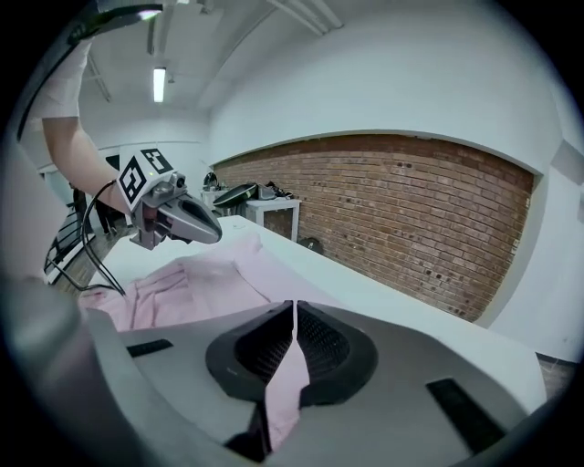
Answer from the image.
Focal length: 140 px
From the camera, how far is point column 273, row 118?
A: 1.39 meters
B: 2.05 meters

A: 1.39 meters

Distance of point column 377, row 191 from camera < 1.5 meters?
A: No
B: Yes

B: Yes

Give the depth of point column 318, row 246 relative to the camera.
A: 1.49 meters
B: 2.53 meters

A: 1.49 meters

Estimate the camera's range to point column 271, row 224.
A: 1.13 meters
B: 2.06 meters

B: 2.06 meters

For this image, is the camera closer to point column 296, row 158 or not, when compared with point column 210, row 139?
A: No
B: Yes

B: Yes

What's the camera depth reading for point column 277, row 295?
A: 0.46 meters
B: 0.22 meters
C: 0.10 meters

B: 0.22 meters

